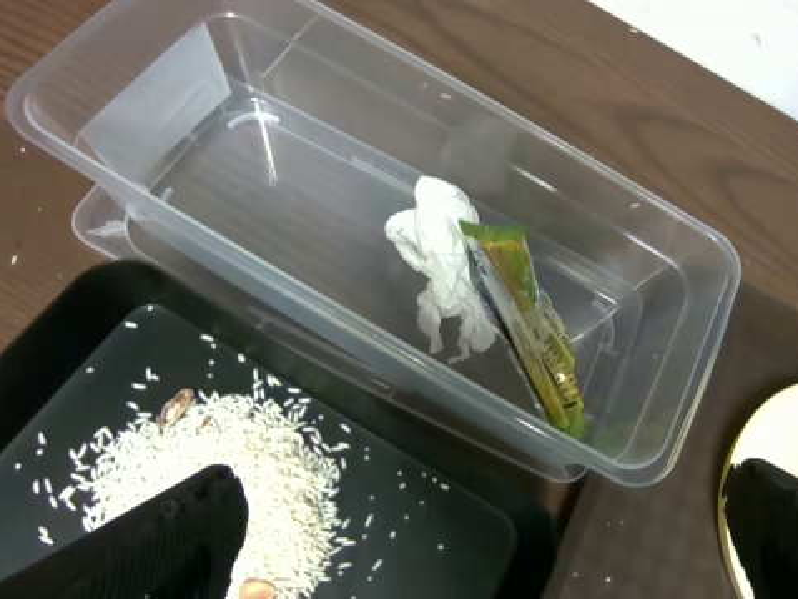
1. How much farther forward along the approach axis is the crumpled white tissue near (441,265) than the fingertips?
about 21.2 centimeters
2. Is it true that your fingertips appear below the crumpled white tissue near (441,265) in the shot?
yes
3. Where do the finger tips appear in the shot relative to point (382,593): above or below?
above
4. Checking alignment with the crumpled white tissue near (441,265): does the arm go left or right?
left
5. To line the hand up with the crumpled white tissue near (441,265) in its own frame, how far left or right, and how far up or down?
left 2.2 centimeters, down 4.4 centimeters
